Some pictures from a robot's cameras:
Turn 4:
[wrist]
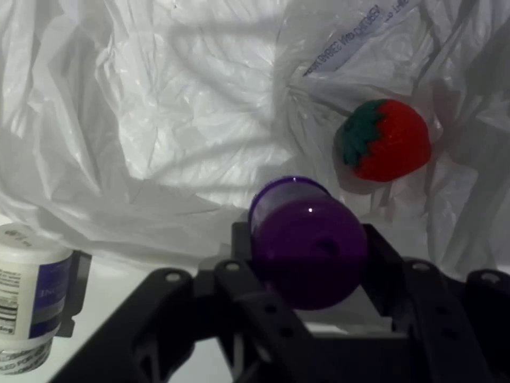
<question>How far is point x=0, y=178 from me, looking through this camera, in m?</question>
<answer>0.183m</answer>
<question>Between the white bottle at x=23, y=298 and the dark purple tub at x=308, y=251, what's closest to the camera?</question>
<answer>The dark purple tub</answer>
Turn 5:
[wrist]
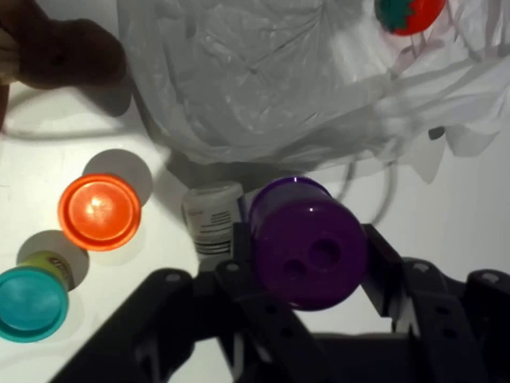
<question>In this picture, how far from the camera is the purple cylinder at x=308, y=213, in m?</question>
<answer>0.145m</answer>
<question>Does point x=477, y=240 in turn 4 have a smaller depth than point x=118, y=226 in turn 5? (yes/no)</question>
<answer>Yes</answer>
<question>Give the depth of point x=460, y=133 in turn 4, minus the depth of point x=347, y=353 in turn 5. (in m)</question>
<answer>0.125m</answer>
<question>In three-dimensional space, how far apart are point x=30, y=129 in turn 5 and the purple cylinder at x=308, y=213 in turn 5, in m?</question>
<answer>0.225m</answer>
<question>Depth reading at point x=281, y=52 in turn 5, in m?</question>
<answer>0.305m</answer>
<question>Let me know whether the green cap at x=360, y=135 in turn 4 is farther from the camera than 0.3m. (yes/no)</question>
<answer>No</answer>
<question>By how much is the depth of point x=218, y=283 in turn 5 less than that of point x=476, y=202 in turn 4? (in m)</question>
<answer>0.090m</answer>
